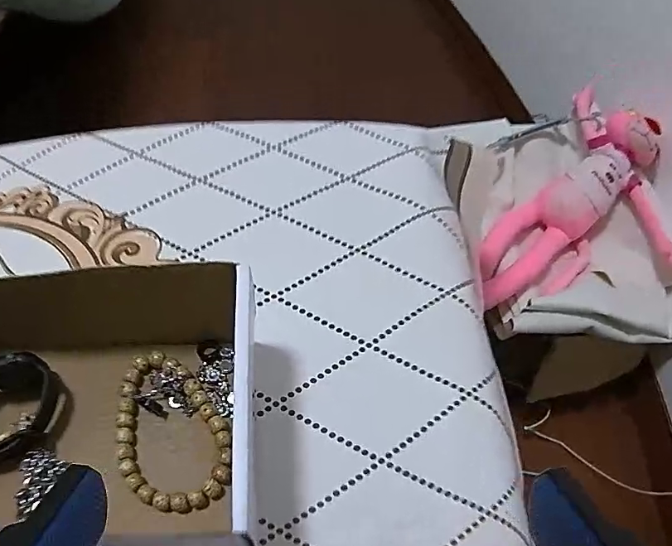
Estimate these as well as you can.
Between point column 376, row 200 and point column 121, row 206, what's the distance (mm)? 176 millimeters.
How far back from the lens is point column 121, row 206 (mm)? 331 millimeters.
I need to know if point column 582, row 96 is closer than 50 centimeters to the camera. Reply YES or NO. NO.
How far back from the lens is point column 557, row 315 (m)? 0.548 meters.
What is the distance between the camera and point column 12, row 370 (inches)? 8.8 inches.
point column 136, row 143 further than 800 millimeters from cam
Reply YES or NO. NO.
